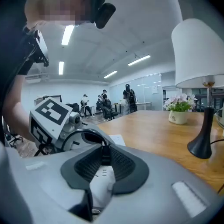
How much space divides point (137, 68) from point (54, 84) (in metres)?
5.85

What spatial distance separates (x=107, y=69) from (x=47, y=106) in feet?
17.91

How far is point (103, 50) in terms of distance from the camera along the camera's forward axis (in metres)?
2.73

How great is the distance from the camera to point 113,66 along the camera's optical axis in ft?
13.72

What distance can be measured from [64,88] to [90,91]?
2078mm

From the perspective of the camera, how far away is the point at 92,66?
399.1 centimetres

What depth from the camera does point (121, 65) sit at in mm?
4109

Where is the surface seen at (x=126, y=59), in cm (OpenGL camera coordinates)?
(100.5, 329.2, -353.3)

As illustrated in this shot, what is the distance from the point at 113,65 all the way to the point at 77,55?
8.132 ft

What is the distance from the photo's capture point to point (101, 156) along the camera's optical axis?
9.8 centimetres

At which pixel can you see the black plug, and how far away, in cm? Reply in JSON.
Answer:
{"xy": [105, 155], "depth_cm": 9.9}

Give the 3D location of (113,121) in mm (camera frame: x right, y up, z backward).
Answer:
(17, -83, -552)

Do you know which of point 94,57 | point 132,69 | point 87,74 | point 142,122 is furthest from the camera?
point 87,74

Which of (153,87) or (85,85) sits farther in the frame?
(85,85)

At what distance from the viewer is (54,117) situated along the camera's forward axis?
0.10 meters

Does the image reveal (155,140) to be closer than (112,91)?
Yes

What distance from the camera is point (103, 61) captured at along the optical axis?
367.5 cm

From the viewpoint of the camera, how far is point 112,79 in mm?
5671
